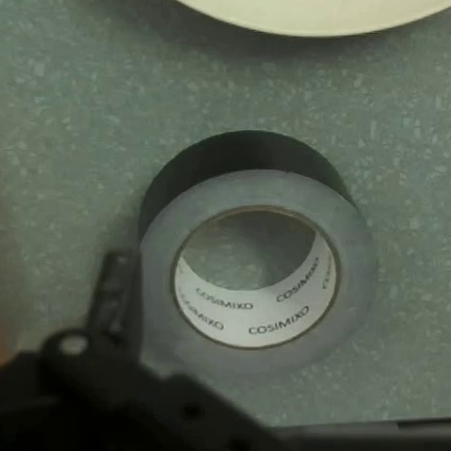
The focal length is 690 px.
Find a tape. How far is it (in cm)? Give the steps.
Location: (269, 329)
Endpoints: (253, 131), (263, 372)
Span in pixels = √((263 − 253)² + (372 − 131)²) = 241 px
True span ≈ 12.5 cm
Distance from the camera = focal length × true span / span in pixels = 690 × 12.5 / 241 = 35.8 cm
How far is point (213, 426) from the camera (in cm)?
8.9
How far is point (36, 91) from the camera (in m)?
0.344
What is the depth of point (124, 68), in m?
0.339
